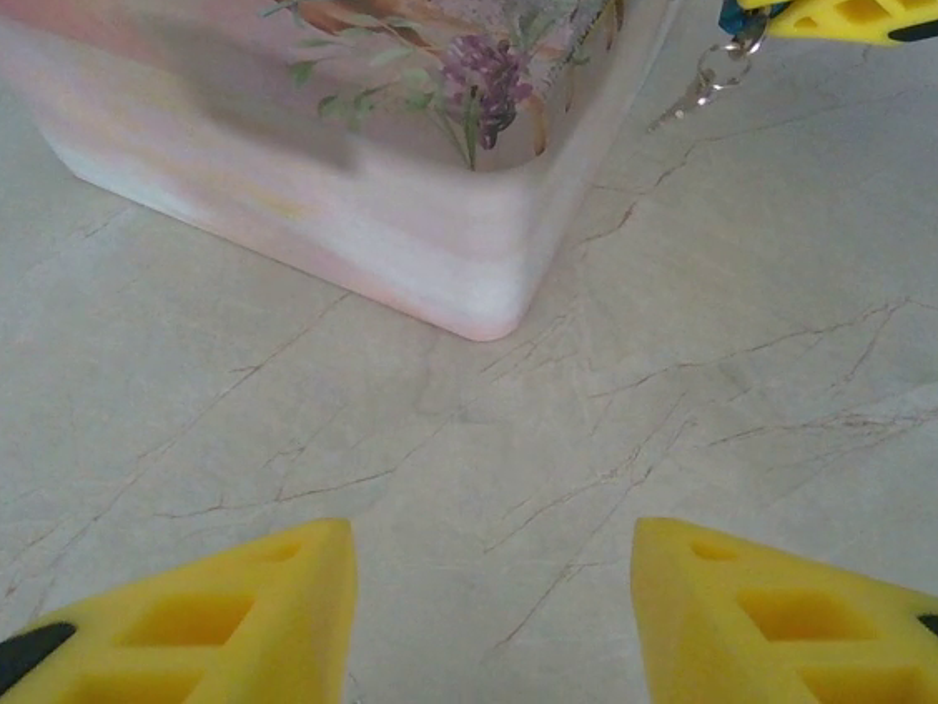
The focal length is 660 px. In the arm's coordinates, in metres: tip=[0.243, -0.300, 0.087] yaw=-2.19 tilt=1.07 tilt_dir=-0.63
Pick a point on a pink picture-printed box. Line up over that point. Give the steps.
Pink picture-printed box: at (381, 97)
Going straight down, the gripper lands at: (484, 633)
Offset right in the image ≈ -0.022 m
Offset up in the image ≈ 0.080 m
Image right, in the arm's axes = (cos(yaw), sin(yaw)) = (cos(-2.19), sin(-2.19)) = (-0.580, -0.814)
Image up, in the arm's axes = (-sin(yaw), cos(yaw)) = (0.814, -0.580)
Move = offset right * image right + offset up * image up = -0.022 * (-0.580, -0.814) + 0.080 * (0.814, -0.580) = (0.078, -0.028) m
Target = tip + move = (0.243, -0.300) + (0.078, -0.028) = (0.321, -0.328) m
Length of the move = sqrt(0.078^2 + (-0.028)^2) = 0.083 m
Lined up to begin with (within 0.02 m)? 0.083 >= 0.02, so no
